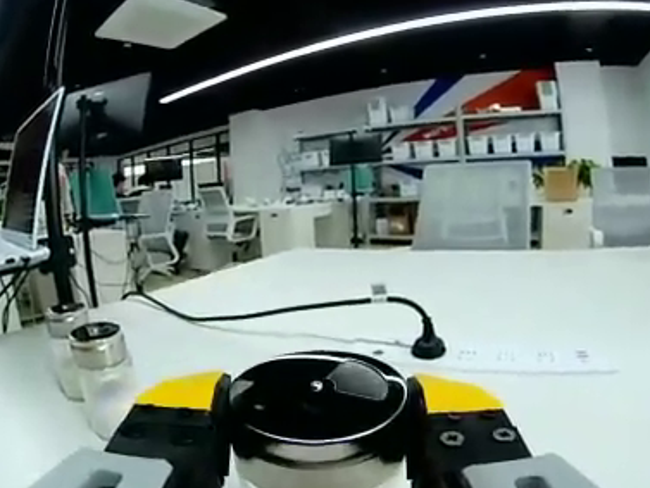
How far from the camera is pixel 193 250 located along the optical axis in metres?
3.88

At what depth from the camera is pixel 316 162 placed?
5.14 m

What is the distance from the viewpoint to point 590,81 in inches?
138.46

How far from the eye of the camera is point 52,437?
0.20m

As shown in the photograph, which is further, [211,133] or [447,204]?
[211,133]

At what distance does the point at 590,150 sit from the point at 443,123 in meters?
2.13

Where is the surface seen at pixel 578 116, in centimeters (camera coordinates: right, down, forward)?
(334.0, -158.2, 367.2)

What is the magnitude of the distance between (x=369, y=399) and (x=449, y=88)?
17.796ft

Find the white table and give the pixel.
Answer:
(635, 438)

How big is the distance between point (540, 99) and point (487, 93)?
79.3cm

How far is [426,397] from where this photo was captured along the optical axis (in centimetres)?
9.0

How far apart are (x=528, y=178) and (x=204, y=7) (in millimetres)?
2849

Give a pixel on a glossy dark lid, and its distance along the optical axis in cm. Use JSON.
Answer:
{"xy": [321, 400], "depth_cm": 9.5}

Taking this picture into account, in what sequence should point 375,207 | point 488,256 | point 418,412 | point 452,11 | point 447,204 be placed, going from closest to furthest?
1. point 418,412
2. point 488,256
3. point 447,204
4. point 452,11
5. point 375,207

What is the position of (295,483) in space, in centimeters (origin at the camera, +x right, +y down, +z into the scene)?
(-0.7, 6.4, 8.1)

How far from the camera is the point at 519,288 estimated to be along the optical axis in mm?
529

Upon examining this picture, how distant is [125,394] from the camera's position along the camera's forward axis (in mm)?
227

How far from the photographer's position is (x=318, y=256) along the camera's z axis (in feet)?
3.16

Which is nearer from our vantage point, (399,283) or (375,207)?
(399,283)
